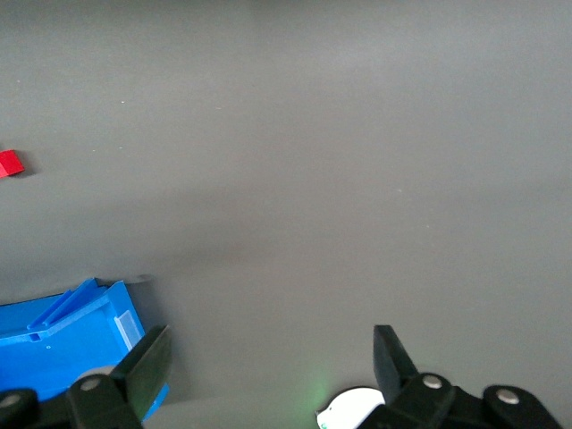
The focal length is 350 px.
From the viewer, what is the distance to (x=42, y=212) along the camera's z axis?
0.57 metres

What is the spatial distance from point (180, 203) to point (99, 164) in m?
0.14

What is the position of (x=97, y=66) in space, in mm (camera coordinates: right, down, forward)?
(-276, -217, 497)

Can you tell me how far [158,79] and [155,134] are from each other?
81mm

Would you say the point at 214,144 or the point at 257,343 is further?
the point at 257,343

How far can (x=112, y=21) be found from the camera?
47.7 cm

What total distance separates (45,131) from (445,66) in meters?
0.62

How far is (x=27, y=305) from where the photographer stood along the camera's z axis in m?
0.61

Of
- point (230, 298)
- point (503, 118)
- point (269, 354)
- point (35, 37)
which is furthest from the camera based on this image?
point (269, 354)

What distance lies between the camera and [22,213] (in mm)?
574

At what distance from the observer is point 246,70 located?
504 mm

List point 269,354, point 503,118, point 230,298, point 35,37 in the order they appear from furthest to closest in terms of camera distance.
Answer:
point 269,354
point 230,298
point 503,118
point 35,37

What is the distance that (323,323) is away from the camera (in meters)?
0.67

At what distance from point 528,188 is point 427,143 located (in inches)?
7.92

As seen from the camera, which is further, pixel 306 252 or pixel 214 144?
pixel 306 252

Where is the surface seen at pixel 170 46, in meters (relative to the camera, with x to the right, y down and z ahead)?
(-0.169, -0.241, 0.490)

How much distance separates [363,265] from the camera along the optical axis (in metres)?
0.63

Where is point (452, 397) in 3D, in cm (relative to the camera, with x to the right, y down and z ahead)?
(4.7, 5.2, 9.9)

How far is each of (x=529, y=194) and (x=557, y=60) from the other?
0.688ft

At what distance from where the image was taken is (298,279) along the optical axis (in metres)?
0.63

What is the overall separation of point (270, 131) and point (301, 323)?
1.205 ft

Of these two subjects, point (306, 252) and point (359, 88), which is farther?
point (306, 252)

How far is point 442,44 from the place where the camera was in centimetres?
49.9
